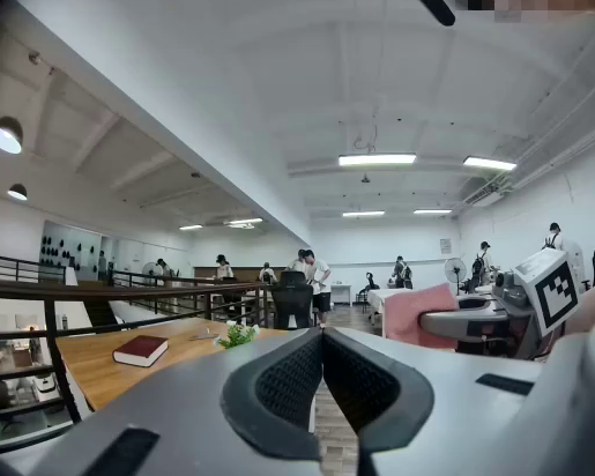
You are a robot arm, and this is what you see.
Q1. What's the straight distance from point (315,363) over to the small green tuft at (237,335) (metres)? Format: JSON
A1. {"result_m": 0.61}

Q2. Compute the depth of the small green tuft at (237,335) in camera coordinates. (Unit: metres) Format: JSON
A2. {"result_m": 0.58}

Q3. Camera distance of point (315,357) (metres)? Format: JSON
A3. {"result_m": 0.09}

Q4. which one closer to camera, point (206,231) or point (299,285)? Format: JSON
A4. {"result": "point (299,285)"}

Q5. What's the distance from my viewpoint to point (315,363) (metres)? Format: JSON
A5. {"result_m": 0.09}

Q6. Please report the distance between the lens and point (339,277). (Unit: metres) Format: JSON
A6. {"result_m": 5.38}

